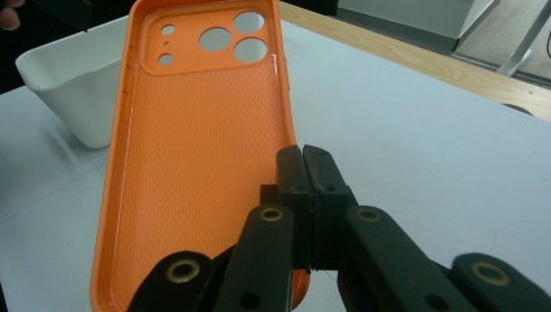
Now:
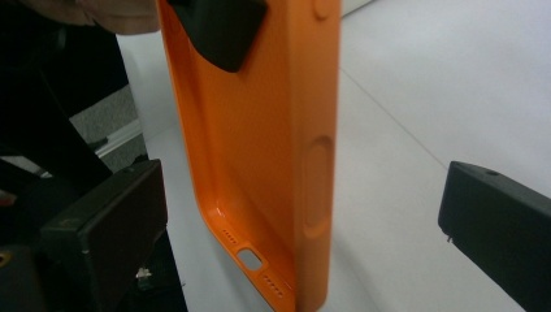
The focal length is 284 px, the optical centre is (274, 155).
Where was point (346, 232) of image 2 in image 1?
hidden
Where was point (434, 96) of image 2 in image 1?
hidden
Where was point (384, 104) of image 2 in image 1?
hidden
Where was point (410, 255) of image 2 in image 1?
hidden
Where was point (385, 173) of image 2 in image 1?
hidden
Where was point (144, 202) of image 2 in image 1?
on the gripper
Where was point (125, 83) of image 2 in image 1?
out of view
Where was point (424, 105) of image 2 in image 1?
hidden
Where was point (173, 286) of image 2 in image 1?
out of view
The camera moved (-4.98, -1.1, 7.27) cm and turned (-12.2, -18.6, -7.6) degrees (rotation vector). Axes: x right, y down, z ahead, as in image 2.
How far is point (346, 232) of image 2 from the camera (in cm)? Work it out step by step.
In image 1: hidden, so can't triangulate
Depth ≈ 18.9 cm
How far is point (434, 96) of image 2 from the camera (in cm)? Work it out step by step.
In image 1: hidden, so can't triangulate
Depth ≈ 22.4 cm
